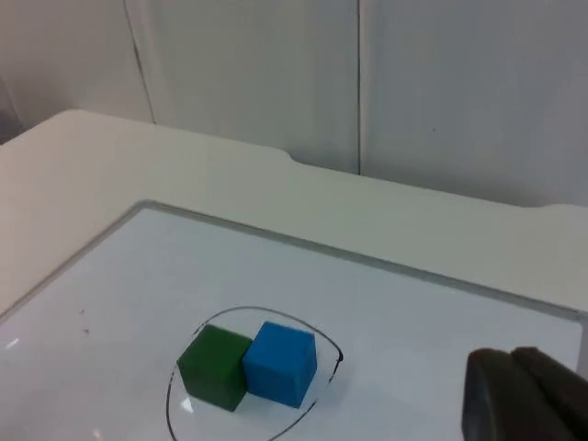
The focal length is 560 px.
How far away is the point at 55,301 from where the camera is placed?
0.64 metres

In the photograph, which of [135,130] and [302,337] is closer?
[302,337]

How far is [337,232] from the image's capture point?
0.72m

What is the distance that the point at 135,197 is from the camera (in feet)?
2.68

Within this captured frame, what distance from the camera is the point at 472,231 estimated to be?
70.4 cm

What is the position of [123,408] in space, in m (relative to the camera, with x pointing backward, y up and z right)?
(-0.514, -0.157, -0.154)

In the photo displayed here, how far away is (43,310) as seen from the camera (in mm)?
625

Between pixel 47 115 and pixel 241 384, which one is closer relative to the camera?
pixel 241 384

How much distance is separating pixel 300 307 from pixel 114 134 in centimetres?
56.7

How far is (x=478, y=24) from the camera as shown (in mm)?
654

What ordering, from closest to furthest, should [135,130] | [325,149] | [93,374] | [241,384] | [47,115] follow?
[241,384], [93,374], [325,149], [135,130], [47,115]

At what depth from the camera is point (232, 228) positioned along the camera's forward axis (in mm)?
737

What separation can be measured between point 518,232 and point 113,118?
2.404 feet

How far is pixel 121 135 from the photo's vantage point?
987 millimetres

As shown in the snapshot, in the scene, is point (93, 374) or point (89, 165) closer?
point (93, 374)

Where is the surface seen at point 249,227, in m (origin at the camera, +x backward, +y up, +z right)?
(-0.734, 0.012, -0.057)

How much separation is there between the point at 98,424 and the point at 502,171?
1.911ft

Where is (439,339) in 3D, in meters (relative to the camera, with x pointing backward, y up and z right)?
(-0.557, -0.102, 0.145)

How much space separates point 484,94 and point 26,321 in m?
0.60

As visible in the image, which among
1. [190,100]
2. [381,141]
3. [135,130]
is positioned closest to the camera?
[381,141]

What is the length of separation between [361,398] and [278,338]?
0.09 metres

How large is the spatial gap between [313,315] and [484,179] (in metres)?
0.35

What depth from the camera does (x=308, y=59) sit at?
788 millimetres
